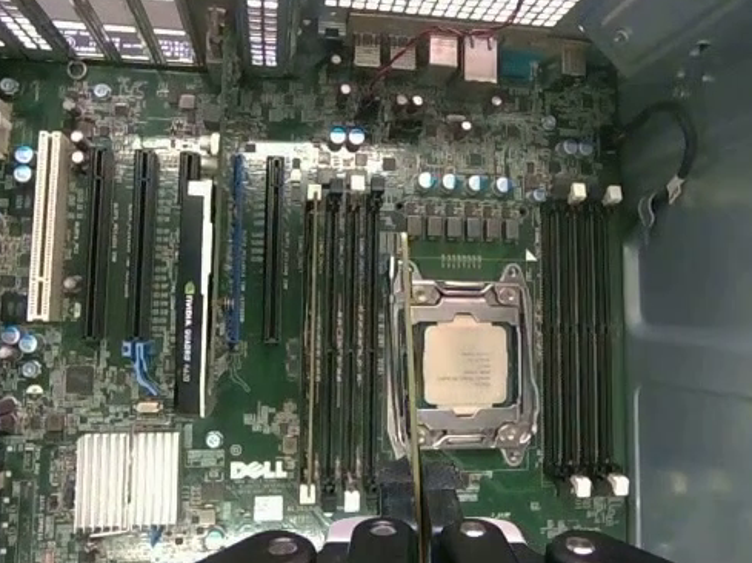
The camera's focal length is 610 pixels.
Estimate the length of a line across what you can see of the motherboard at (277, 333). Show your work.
True span ~ 30.3 cm
Endpoints: (0, 339), (619, 327)
Span in the image = sqrt((619 - 0)**2 + (339 - 327)**2) = 619 px
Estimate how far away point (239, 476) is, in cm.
28.8
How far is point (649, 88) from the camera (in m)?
0.306
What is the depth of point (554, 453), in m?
0.311
